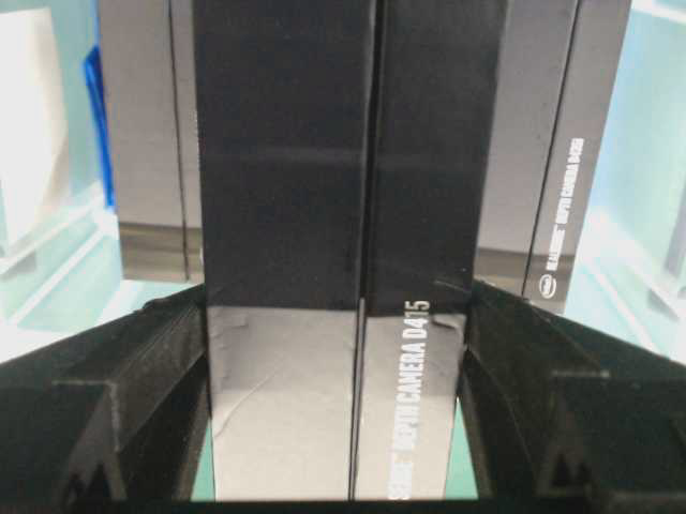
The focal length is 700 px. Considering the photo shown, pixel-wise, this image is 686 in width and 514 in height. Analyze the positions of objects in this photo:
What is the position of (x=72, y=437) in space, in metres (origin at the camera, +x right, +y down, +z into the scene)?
(-0.031, 0.019, 0.080)

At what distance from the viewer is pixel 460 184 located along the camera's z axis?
0.12 metres

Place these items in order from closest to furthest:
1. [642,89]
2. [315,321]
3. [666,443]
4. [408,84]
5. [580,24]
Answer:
[666,443]
[408,84]
[315,321]
[580,24]
[642,89]

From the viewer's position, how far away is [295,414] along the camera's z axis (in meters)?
0.15

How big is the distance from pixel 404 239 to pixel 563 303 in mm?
218

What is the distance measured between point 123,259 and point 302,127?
0.746 ft

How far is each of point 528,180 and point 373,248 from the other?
0.19 m

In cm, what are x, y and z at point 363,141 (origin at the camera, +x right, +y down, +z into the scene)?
(0.4, -2.2, 12.1)

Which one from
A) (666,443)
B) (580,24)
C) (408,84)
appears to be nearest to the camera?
(666,443)

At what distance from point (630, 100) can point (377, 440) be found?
285mm

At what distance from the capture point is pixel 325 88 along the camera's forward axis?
11.6 centimetres

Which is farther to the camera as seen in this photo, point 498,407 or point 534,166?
point 534,166

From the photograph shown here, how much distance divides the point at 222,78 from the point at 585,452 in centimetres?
7.9

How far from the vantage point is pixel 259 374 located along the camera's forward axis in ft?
0.47

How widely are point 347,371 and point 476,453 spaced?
0.03 m

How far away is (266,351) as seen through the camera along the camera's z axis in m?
0.14

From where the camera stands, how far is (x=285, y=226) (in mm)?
128

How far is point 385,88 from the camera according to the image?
117 millimetres

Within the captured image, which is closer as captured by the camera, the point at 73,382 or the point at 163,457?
the point at 73,382

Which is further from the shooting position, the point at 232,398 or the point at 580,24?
the point at 580,24

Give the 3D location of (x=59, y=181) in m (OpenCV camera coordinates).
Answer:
(-0.136, -0.042, 0.339)

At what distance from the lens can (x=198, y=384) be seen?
132 mm

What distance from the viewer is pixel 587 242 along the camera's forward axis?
382 millimetres
